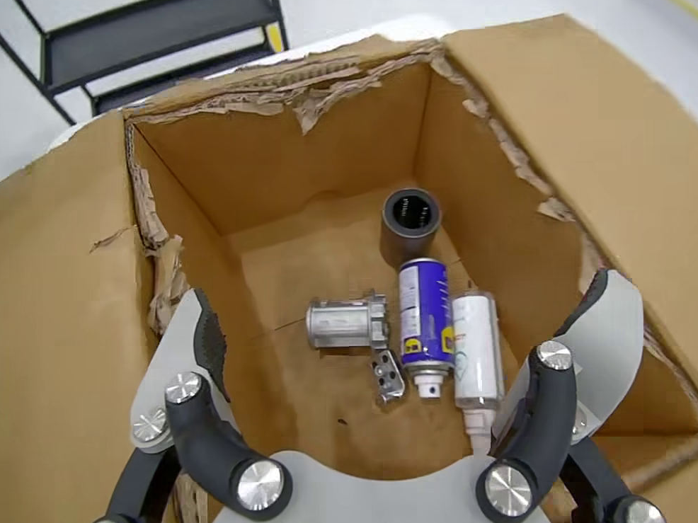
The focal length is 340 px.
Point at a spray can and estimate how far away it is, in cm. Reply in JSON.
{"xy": [427, 332], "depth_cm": 27.3}
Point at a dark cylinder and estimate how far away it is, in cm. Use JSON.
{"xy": [412, 216], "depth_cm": 32.0}
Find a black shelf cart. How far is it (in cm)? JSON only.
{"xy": [81, 52], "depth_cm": 101.8}
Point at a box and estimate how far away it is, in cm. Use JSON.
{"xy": [245, 187], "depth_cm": 30.2}
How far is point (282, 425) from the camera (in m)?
0.275
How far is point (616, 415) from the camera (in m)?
0.197
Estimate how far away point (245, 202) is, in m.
0.317
